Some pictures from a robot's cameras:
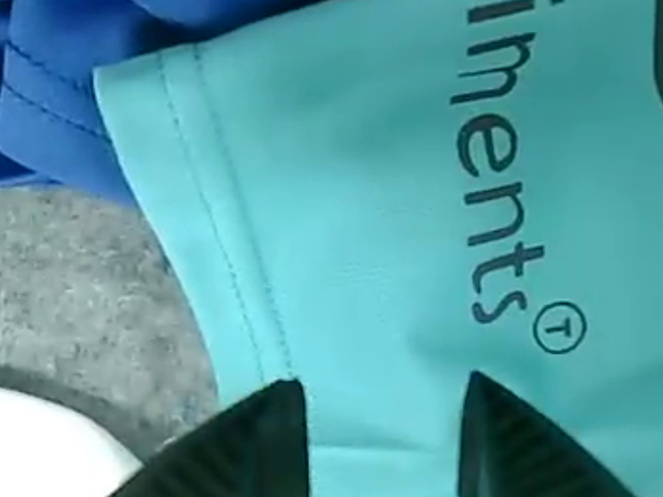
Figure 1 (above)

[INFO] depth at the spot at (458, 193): 17 centimetres.
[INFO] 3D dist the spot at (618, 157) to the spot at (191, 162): 9 centimetres.
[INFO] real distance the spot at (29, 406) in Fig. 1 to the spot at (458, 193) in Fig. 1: 11 centimetres.
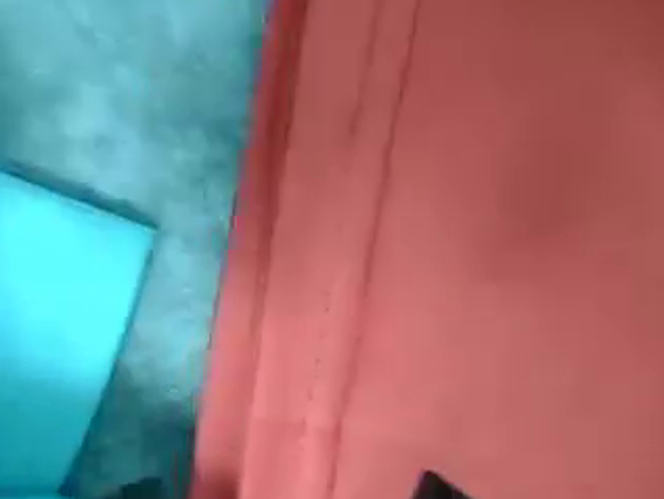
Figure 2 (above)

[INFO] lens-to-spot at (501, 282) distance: 18 centimetres.
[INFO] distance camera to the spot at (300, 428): 18 centimetres.
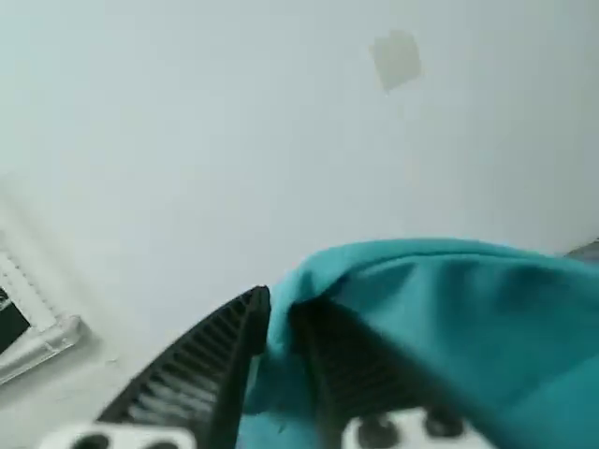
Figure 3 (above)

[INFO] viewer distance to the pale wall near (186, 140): 56 centimetres.
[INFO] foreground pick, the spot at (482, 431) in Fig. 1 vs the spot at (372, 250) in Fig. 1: The spot at (482, 431) in Fig. 1.
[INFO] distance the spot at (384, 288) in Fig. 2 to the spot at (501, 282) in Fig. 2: 2 centimetres.
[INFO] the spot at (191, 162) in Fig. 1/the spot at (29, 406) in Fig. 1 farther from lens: The spot at (29, 406) in Fig. 1.
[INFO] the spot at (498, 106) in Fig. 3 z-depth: 56 centimetres.
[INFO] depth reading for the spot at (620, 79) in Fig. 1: 17 centimetres.
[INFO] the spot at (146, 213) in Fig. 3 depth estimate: 58 centimetres.
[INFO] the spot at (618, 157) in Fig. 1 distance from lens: 18 centimetres.
